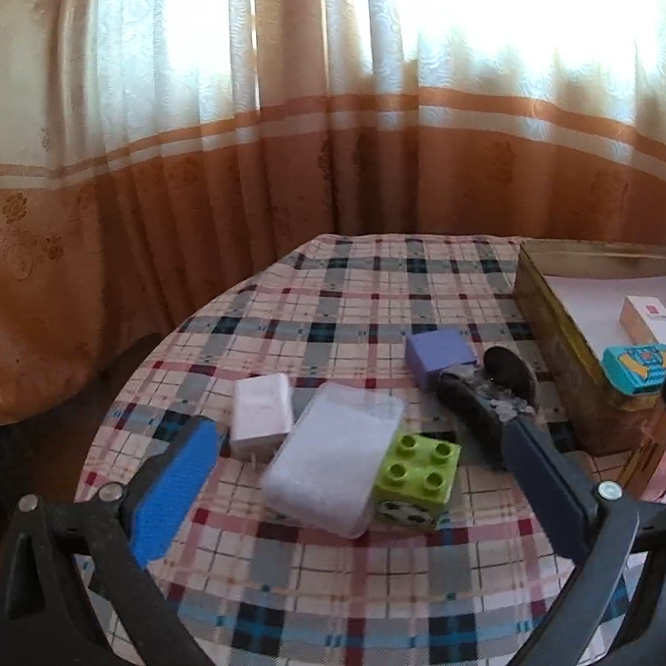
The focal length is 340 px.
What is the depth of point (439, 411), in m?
0.207
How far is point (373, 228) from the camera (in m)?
0.641
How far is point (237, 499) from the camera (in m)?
0.157
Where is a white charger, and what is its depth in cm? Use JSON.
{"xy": [262, 414], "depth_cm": 18.5}
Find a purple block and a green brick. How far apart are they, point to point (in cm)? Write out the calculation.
Purple block: at (440, 352), depth ≈ 22.3 cm
Green brick: at (418, 470), depth ≈ 13.5 cm
Offset across the image ≈ 5.1 cm
Depth offset = 22.3 − 13.5 = 8.8 cm
Distance = √(offset across the image² + depth offset²) = √(5.1² + 8.8²) = 10.2 cm
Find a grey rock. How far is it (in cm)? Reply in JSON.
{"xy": [482, 403], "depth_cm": 17.6}
